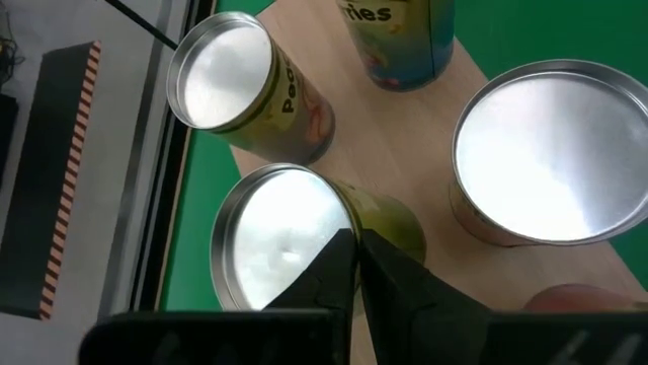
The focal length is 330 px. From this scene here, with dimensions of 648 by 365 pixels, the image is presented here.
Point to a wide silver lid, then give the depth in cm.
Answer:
[542, 152], 11.6 cm

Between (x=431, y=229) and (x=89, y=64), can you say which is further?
(x=89, y=64)

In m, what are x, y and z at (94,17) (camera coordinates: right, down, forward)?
(-1.351, -0.974, 1.890)

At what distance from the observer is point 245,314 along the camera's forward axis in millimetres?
35

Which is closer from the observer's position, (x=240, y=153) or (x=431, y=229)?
(x=431, y=229)

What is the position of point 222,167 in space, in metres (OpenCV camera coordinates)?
(-0.107, -0.018, 0.334)

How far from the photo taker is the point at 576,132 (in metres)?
0.11

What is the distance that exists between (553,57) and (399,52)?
14.3 centimetres

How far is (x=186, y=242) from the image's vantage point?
0.34m

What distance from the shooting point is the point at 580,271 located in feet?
0.60

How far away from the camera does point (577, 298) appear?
175 millimetres

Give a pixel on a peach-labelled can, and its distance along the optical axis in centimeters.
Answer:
(224,71), 17.2 centimeters

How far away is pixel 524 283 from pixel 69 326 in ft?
6.41

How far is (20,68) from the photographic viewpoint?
2048mm

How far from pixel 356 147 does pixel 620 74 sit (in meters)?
0.15

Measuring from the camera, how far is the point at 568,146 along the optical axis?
0.11 m

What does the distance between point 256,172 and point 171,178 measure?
252 mm

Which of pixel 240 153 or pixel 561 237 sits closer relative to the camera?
pixel 561 237

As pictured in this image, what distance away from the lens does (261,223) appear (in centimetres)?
13.4

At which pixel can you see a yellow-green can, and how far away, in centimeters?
(278, 238), 12.8 centimeters
